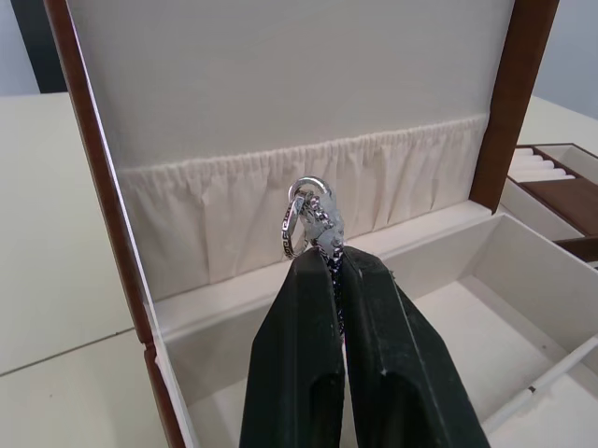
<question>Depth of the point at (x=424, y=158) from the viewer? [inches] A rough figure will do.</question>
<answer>8</answer>
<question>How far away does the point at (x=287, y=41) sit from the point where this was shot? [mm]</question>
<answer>147</answer>
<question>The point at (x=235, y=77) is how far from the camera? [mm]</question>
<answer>142</answer>
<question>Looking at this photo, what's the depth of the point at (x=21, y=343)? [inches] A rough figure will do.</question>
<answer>8</answer>
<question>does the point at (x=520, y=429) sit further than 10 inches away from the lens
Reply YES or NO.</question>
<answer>NO</answer>
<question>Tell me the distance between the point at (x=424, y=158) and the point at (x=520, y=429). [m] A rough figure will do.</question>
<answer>0.14</answer>
